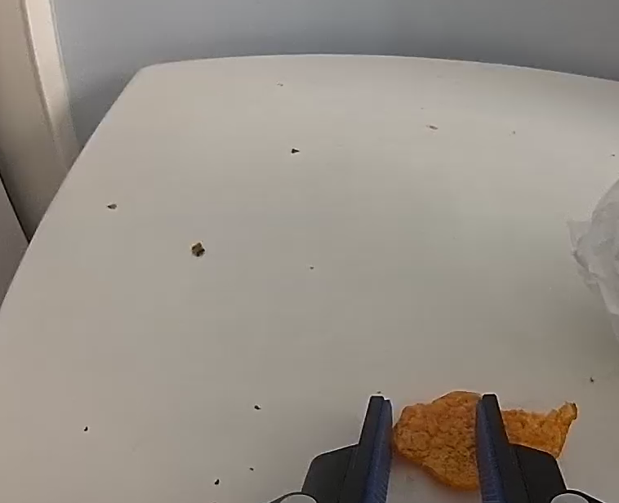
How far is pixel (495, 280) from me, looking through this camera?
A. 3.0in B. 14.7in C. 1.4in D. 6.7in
D

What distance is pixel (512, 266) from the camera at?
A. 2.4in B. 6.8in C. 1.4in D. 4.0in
B

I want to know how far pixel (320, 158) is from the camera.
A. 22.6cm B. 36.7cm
A

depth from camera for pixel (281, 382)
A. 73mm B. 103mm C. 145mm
C

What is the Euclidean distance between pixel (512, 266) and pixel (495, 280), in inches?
0.4in

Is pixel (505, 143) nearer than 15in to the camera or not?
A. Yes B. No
A

